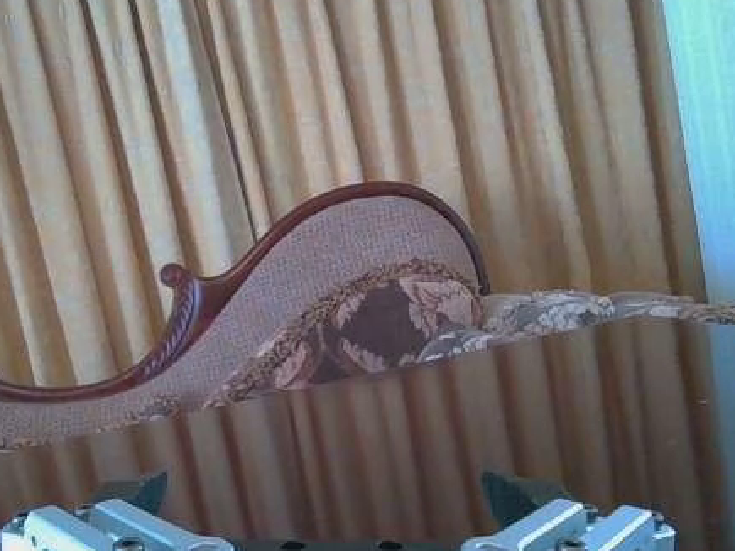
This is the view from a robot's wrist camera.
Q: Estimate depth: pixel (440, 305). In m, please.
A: 1.5 metres
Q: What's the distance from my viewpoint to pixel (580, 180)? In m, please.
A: 2.5 metres
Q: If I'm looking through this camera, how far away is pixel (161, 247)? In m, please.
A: 2.2 metres
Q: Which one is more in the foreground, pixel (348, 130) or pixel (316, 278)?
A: Pixel (316, 278)
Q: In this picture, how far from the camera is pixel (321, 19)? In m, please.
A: 2.3 metres
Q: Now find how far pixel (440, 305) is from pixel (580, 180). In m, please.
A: 1.2 metres
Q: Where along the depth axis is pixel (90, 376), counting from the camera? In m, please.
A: 2.1 metres
